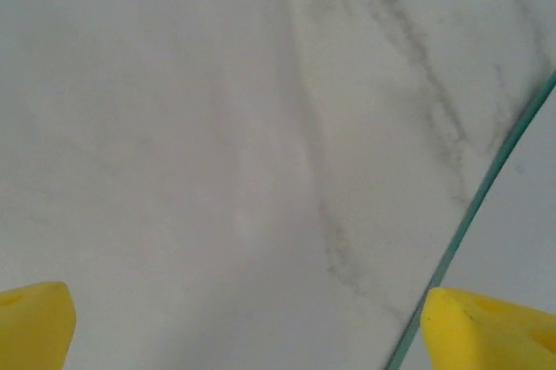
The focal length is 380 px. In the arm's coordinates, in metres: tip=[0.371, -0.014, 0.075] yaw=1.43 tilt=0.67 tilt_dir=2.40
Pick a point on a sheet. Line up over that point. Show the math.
Sheet: at (526, 199)
Spot straight below the gripper: (183, 262)
Error right in the image: about 0.218 m
Error up in the image: about 0.028 m
Image right, in the arm's axes = (cos(yaw), sin(yaw)) = (cos(1.43), sin(1.43)) = (0.140, 0.990)
Image up, in the arm's axes = (-sin(yaw), cos(yaw)) = (-0.990, 0.140)
Move = error right * image right + error up * image up = 0.218 * (0.140, 0.990) + 0.028 * (-0.990, 0.140) = (0.003, 0.220) m
Target = tip + move = (0.371, -0.014) + (0.003, 0.220) = (0.374, 0.206) m
Length of the move = sqrt(0.003^2 + 0.220^2) = 0.220 m
Lined up before the move (within 0.02 m)? 0.220 >= 0.02, so no
